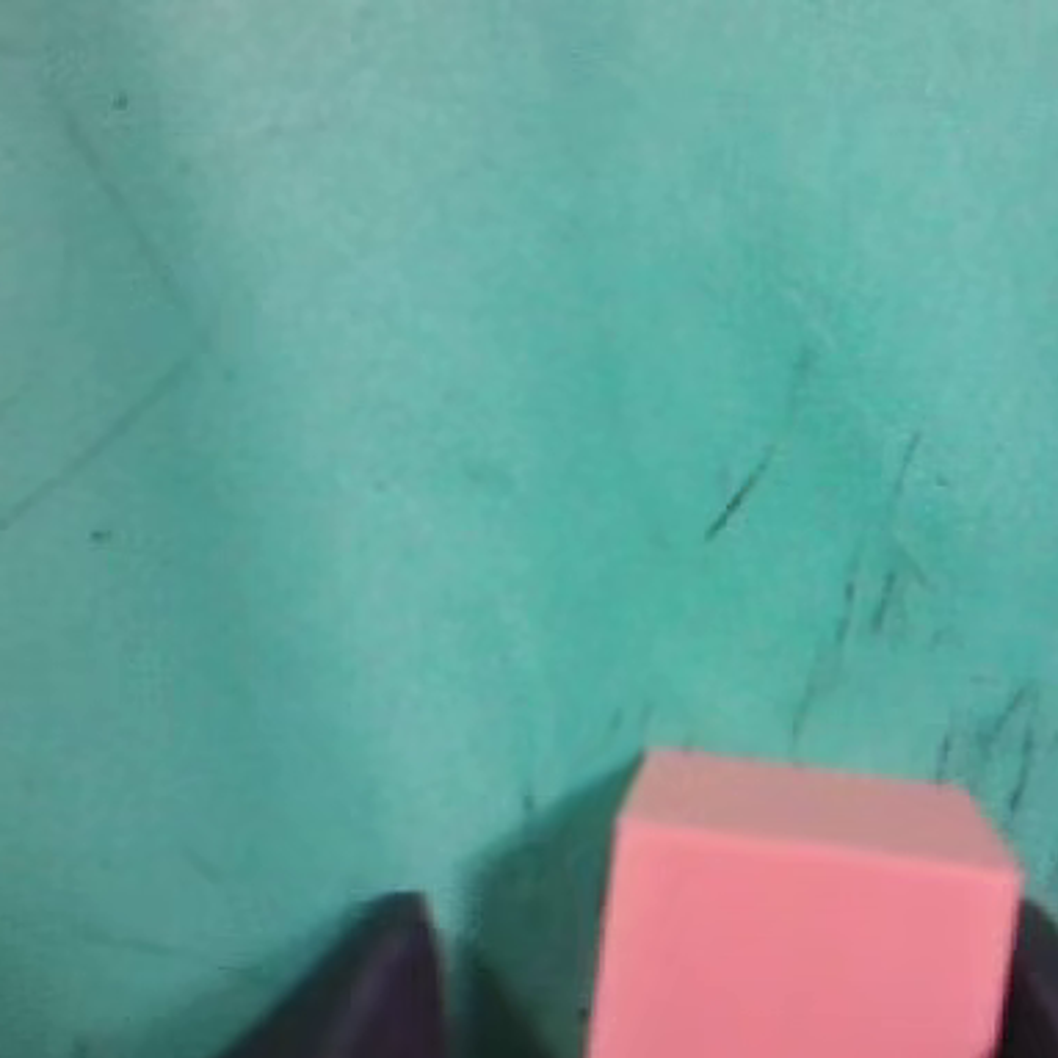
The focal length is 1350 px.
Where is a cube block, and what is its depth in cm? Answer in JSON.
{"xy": [810, 926], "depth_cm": 10.3}
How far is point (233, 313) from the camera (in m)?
0.13
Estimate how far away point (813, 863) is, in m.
0.10
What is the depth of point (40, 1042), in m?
0.13
